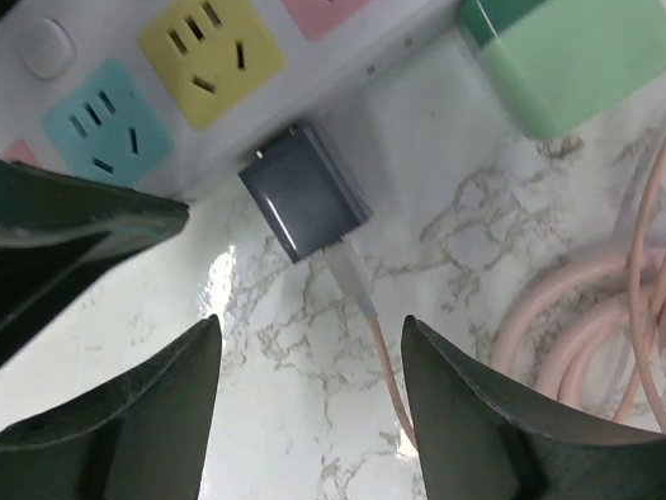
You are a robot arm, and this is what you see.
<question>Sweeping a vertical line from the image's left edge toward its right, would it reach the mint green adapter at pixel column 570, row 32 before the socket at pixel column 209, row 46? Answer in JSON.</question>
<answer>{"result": "no"}</answer>
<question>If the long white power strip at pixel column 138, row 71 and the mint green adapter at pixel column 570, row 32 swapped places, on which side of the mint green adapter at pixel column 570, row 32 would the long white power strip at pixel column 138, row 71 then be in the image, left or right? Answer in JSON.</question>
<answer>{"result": "right"}</answer>
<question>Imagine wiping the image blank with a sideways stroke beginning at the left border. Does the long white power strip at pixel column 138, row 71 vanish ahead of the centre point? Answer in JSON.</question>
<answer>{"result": "yes"}</answer>
